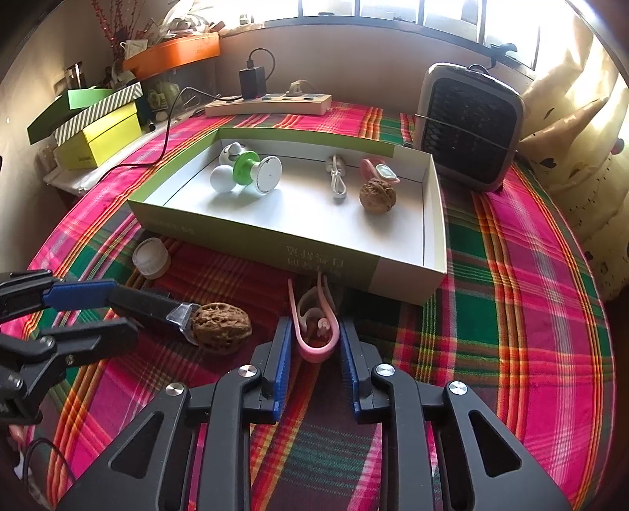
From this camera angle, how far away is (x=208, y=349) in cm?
11.0

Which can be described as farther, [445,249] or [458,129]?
[458,129]

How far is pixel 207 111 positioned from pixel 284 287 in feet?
1.510

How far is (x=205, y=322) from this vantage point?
0.107 metres

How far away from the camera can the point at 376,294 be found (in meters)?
0.141

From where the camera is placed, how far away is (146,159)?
0.285 meters

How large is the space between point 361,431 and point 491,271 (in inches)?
5.94

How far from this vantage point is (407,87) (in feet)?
1.289

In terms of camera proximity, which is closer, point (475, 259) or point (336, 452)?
point (336, 452)

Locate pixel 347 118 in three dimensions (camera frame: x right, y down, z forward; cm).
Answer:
(5.8, -24.4, 35.3)

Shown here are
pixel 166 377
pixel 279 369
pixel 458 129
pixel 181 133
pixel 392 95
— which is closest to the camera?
pixel 279 369

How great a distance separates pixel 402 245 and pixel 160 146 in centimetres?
39.9

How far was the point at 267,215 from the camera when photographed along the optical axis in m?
0.187

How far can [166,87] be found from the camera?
1.287 feet

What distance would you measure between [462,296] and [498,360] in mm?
52

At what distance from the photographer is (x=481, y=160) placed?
188 mm

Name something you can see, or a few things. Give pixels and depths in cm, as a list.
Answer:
- power strip (271, 104): 36.3 cm
- green spool (252, 171): 19.0 cm
- white jar lid (149, 258): 14.0 cm
- loose walnut (222, 326): 10.6 cm
- pink clip (315, 322): 12.1 cm
- green-edged white box (275, 244): 13.4 cm

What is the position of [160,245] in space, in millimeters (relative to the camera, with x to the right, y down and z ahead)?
(-107, -13, 146)
